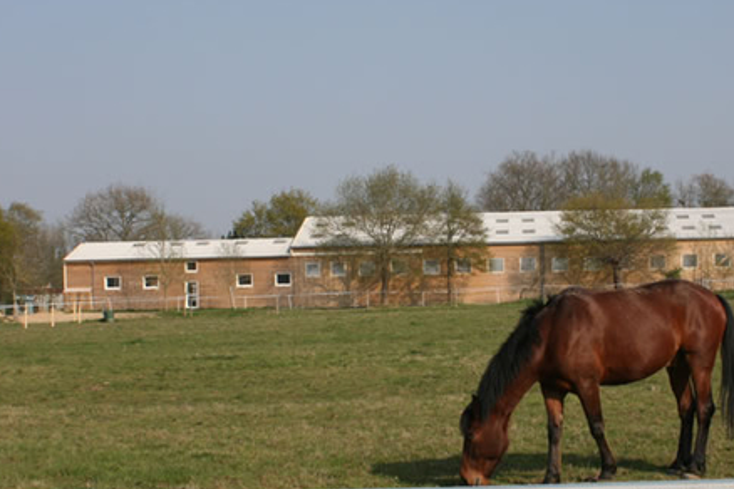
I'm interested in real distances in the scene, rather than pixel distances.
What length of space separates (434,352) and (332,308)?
1369 inches

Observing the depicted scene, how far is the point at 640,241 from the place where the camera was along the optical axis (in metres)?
61.7

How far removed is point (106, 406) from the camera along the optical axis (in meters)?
15.8

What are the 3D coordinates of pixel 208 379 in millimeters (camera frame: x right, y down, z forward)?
(-2969, 2547, 19164)

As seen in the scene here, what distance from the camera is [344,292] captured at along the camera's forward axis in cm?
6472

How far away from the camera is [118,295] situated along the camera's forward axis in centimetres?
6987

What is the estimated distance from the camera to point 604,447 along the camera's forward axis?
8.67 meters

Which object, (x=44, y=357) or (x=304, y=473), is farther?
(x=44, y=357)

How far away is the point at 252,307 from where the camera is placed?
64767 mm

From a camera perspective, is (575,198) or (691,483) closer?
(691,483)

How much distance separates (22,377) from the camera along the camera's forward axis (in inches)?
814

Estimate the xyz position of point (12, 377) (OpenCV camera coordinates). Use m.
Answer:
(-7.13, 2.69, 20.83)

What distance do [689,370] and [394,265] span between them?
55.0 metres

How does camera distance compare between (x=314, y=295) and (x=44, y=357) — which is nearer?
(x=44, y=357)

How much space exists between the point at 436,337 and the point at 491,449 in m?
18.6

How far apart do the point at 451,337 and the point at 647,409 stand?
13986mm

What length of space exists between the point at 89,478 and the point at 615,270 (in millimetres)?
53960

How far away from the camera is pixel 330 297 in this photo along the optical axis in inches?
2566

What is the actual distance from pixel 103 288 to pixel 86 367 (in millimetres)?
48663

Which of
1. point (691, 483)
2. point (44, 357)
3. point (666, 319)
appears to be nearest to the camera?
point (691, 483)

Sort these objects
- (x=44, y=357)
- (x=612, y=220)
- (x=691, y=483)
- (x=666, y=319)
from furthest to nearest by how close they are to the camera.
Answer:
(x=612, y=220) > (x=44, y=357) > (x=666, y=319) > (x=691, y=483)

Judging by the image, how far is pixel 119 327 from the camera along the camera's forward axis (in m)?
39.7

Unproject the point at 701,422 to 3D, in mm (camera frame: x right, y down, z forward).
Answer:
(2986, 1598, 8728)
